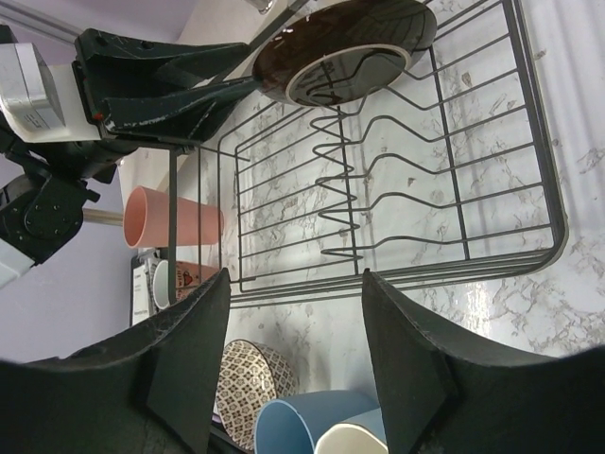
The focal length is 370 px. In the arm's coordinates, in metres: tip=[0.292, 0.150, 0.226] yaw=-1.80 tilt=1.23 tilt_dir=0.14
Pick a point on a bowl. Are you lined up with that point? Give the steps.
Bowl: pixel (257, 375)
Spot straight below the gripper: (489, 289)
Offset right in the image ~ -0.271 m
Offset up in the image ~ -0.094 m
Image right, in the arm's axes = (cos(yaw), sin(yaw)) = (cos(-1.80), sin(-1.80)) = (-0.227, -0.974)
Image up, in the arm's axes = (-sin(yaw), cos(yaw)) = (0.974, -0.227)
Move = offset right * image right + offset up * image up = -0.271 * (-0.227, -0.974) + (-0.094) * (0.974, -0.227) = (-0.030, 0.285) m
New position = tip + move = (0.292, 0.150) + (-0.030, 0.285) = (0.262, 0.435) m
Length of the move = sqrt((-0.030)**2 + 0.285**2) = 0.287 m
Lined up (within 0.02 m)? 0.287 >= 0.02, so no
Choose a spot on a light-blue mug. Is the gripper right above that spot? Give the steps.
Light-blue mug: pixel (290, 425)
Spot straight below the gripper: (489, 289)
Offset right in the image ~ -0.164 m
Offset up in the image ~ -0.119 m
Image right, in the arm's axes = (cos(yaw), sin(yaw)) = (cos(-1.80), sin(-1.80)) = (-0.227, -0.974)
Image up, in the arm's axes = (-sin(yaw), cos(yaw)) = (0.974, -0.227)
Move = offset right * image right + offset up * image up = -0.164 * (-0.227, -0.974) + (-0.119) * (0.974, -0.227) = (-0.079, 0.187) m
New position = tip + move = (0.292, 0.150) + (-0.079, 0.187) = (0.213, 0.337) m
Length of the move = sqrt((-0.079)**2 + 0.187**2) = 0.203 m
Lined up (within 0.02 m)? 0.203 >= 0.02, so no
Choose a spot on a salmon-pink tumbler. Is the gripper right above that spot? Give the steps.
Salmon-pink tumbler: pixel (147, 205)
Spot straight below the gripper: (489, 289)
Offset right in the image ~ -0.368 m
Offset up in the image ~ 0.120 m
Image right, in the arm's axes = (cos(yaw), sin(yaw)) = (cos(-1.80), sin(-1.80)) = (-0.227, -0.974)
Image up, in the arm's axes = (-sin(yaw), cos(yaw)) = (0.974, -0.227)
Move = offset right * image right + offset up * image up = -0.368 * (-0.227, -0.974) + 0.120 * (0.974, -0.227) = (0.200, 0.331) m
New position = tip + move = (0.292, 0.150) + (0.200, 0.331) = (0.492, 0.481) m
Length of the move = sqrt(0.200**2 + 0.331**2) = 0.387 m
Lined up (within 0.02 m)? 0.387 >= 0.02, so no
